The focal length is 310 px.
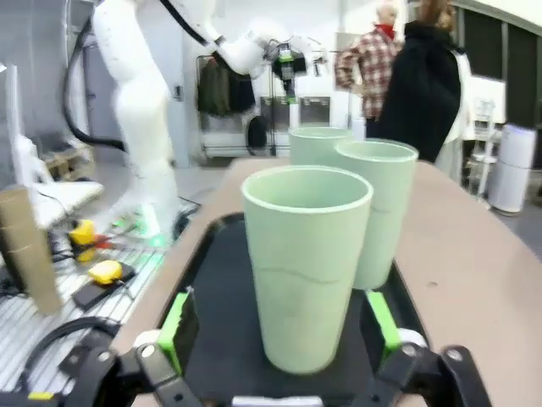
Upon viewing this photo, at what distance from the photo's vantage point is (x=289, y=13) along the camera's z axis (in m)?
3.41

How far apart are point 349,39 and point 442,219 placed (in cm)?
381.8

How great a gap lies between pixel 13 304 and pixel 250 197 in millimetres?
658

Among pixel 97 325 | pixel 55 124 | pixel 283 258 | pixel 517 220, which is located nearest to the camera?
pixel 283 258

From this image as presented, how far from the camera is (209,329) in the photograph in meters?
0.29

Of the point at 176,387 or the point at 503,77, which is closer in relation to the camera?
the point at 176,387

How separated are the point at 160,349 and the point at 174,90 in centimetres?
401.3

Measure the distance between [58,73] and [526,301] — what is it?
3.93 m

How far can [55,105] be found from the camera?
8.650 feet

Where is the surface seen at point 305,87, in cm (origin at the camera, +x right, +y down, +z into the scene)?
(42.7, -167.1, 380.6)

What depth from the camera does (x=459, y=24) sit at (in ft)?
10.63

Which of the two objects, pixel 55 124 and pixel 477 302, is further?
pixel 55 124

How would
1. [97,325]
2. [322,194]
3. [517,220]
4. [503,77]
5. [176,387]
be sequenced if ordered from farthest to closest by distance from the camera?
[503,77] > [517,220] > [97,325] > [322,194] > [176,387]

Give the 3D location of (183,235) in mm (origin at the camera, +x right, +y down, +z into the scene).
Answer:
(-141, 33, 471)

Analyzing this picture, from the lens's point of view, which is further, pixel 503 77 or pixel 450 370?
pixel 503 77

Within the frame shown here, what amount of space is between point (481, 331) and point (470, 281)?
0.309 ft

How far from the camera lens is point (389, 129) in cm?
149.6

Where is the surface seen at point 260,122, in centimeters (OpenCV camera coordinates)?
(-16.4, -120.7, 390.8)

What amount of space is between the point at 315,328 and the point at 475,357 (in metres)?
0.18

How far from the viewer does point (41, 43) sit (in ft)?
7.11

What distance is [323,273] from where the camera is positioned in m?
0.18

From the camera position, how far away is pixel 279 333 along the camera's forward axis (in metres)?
0.22

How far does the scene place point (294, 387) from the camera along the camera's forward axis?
22.5cm
